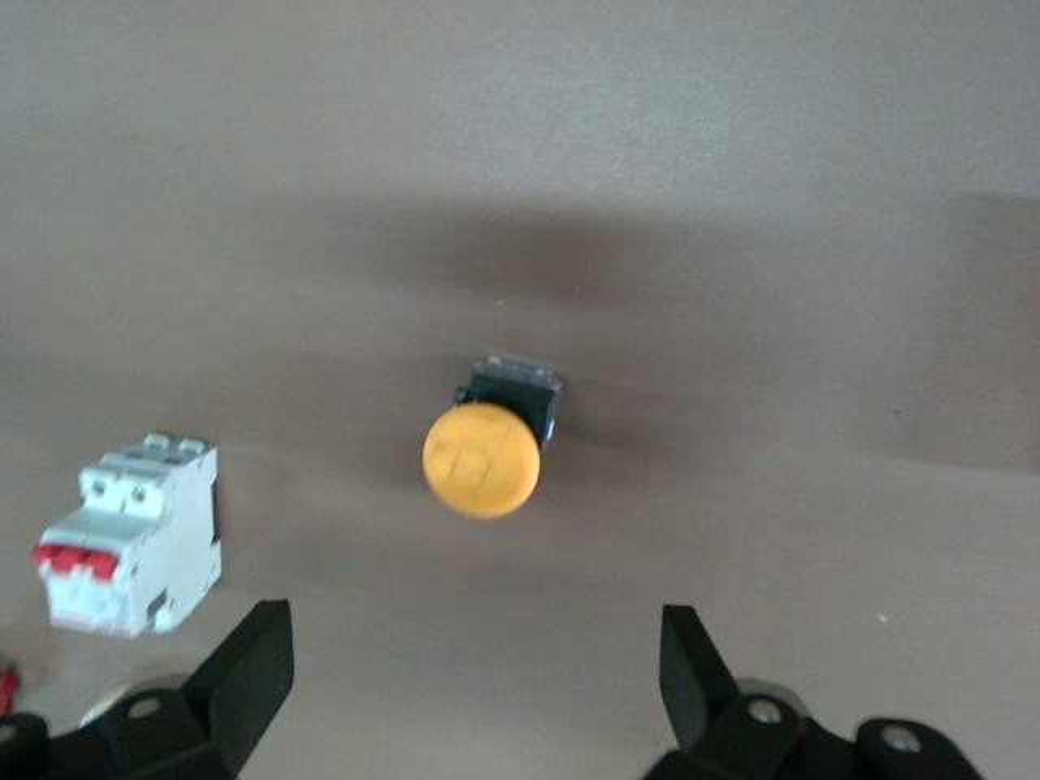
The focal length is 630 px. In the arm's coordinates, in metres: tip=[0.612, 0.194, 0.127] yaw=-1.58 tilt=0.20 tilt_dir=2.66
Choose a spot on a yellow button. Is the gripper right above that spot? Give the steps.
Yellow button: pixel (481, 462)
Where the gripper would land: (522, 442)
Offset right in the image ≈ -0.006 m
Offset up in the image ≈ 0.024 m, after correcting for the viewing angle (in raw pixels, the point is below the landing spot)
Image right, in the arm's axes = (cos(yaw), sin(yaw)) = (cos(-1.58), sin(-1.58)) = (-0.009, -1.000)
Image up, in the arm's axes = (-sin(yaw), cos(yaw)) = (1.000, -0.009)
Move = offset right * image right + offset up * image up = -0.006 * (-0.009, -1.000) + 0.024 * (1.000, -0.009) = (0.024, 0.006) m
Target = tip + move = (0.612, 0.194) + (0.024, 0.006) = (0.636, 0.200) m
Distance to move = sqrt(0.024^2 + 0.006^2) = 0.025 m
Lined up (within 0.02 m)? 0.025 >= 0.02, so no
